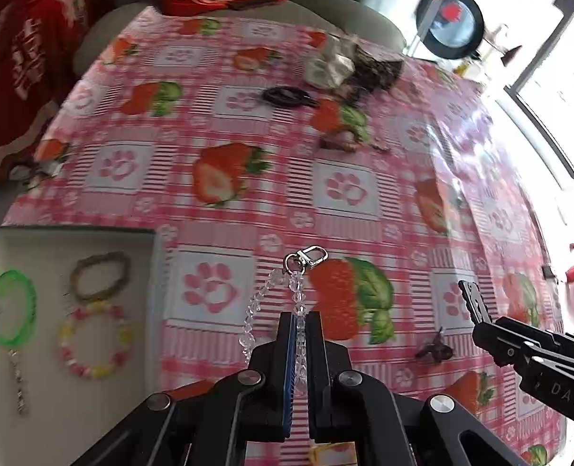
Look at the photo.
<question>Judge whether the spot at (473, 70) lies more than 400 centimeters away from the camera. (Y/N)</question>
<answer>N</answer>
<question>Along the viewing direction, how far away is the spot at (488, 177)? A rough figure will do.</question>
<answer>38 centimeters.</answer>
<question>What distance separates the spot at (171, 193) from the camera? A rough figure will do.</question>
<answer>I'd say 28 centimeters.</answer>
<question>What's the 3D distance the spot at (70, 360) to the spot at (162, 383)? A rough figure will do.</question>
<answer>About 9 centimeters apart.</answer>
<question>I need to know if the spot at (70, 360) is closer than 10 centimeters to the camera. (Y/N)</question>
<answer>N</answer>
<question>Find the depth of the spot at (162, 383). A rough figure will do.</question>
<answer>It's roughly 20 centimeters from the lens.</answer>
